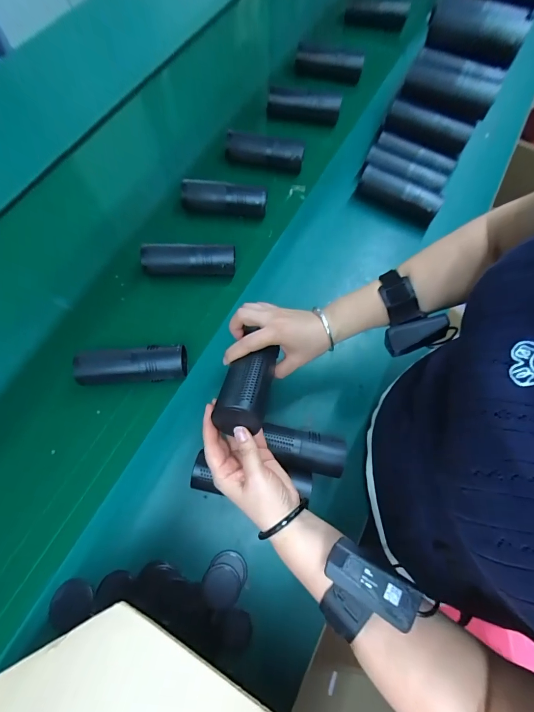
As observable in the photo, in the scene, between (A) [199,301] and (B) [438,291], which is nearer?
(B) [438,291]

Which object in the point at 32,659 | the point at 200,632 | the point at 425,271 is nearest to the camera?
the point at 32,659

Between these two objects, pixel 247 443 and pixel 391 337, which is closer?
pixel 247 443

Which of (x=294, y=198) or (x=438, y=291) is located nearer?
(x=438, y=291)

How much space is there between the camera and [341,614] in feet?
0.906

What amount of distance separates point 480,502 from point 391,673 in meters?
0.180

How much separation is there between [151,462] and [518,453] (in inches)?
17.77

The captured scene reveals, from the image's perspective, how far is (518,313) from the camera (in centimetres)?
20.2

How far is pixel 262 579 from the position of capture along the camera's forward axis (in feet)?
1.492

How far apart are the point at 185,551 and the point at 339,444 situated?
0.855 ft

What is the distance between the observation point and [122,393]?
1.730 feet

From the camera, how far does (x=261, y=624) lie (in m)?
0.430

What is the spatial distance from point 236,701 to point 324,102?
101.6 cm

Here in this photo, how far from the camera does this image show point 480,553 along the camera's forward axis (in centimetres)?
17.8

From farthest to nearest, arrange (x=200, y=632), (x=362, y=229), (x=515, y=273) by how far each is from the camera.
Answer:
(x=362, y=229), (x=200, y=632), (x=515, y=273)

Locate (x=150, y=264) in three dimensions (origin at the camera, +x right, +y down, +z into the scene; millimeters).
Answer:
(-206, -161, 585)

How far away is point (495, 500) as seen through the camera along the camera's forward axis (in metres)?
0.167

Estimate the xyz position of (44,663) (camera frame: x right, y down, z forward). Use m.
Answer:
(-0.165, 0.228, 0.245)

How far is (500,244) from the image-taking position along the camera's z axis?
1.086 ft

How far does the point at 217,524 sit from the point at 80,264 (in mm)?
1382

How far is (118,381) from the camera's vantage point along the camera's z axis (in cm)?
52.2

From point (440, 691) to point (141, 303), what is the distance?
0.614 meters

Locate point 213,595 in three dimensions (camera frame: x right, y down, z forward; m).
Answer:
(-0.072, 0.320, 0.441)
